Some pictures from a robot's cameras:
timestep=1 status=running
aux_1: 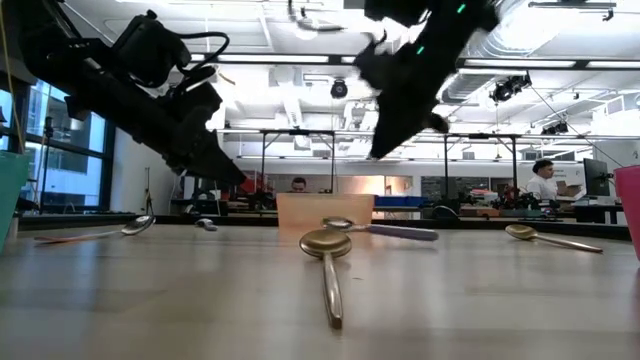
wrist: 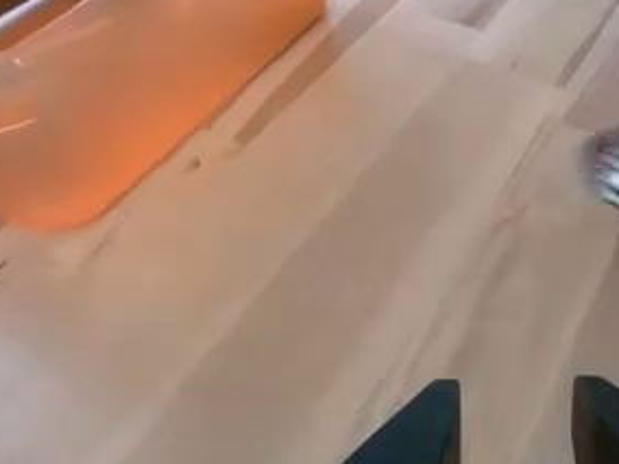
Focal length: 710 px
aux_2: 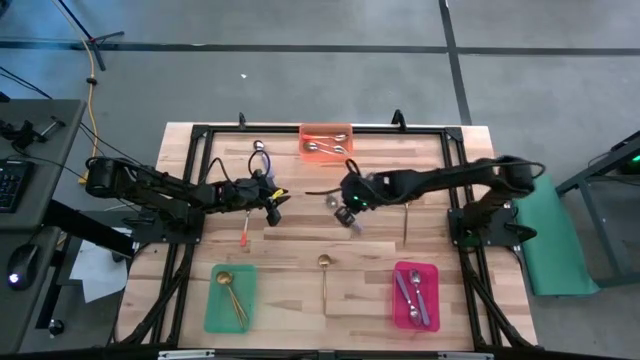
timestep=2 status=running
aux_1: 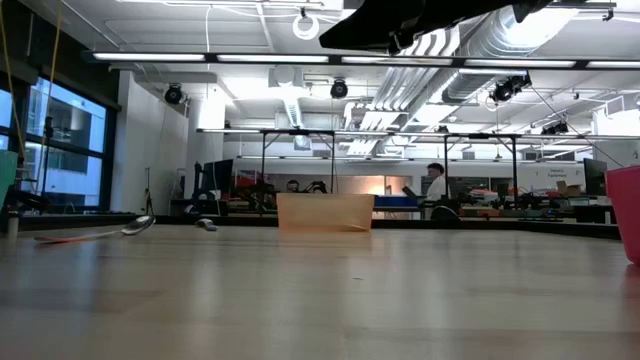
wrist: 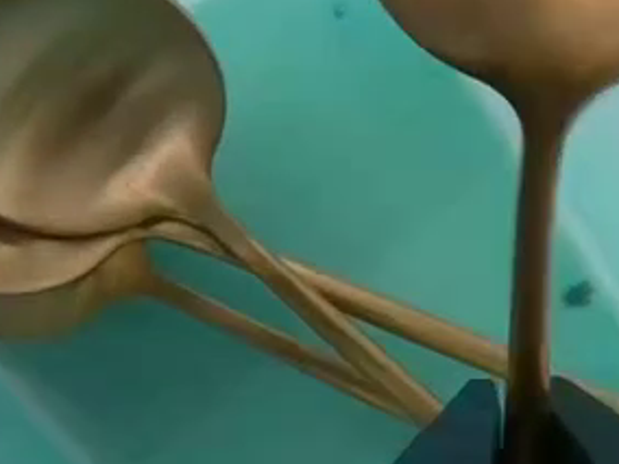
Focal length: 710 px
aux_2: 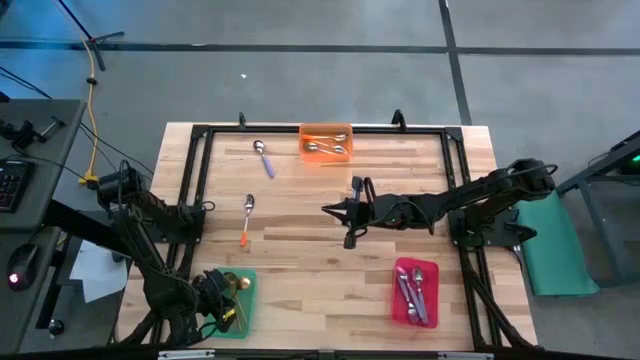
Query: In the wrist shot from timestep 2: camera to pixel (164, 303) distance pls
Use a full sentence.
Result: The camera is separated from pixel (164, 303) by 13.7 centimeters.
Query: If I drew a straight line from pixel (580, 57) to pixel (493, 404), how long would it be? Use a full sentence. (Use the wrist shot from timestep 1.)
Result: The distance of pixel (580, 57) from pixel (493, 404) is about 17.4 centimeters.
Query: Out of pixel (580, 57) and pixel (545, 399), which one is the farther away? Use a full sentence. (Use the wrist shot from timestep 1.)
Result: As for pixel (580, 57) and pixel (545, 399), the farther away is pixel (580, 57).
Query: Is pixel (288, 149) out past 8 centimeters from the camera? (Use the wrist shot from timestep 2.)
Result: yes
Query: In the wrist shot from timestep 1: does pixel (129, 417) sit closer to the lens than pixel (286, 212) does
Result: yes
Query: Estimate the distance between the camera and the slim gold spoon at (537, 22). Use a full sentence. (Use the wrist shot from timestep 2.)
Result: The z-distance from the camera to the slim gold spoon at (537, 22) is 7.6 centimeters.
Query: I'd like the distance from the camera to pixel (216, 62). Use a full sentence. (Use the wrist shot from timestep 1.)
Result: The range from the camera to pixel (216, 62) is 27.4 centimeters.
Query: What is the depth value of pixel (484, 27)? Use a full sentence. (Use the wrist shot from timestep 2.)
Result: From the lens, pixel (484, 27) is about 7.8 centimeters away.
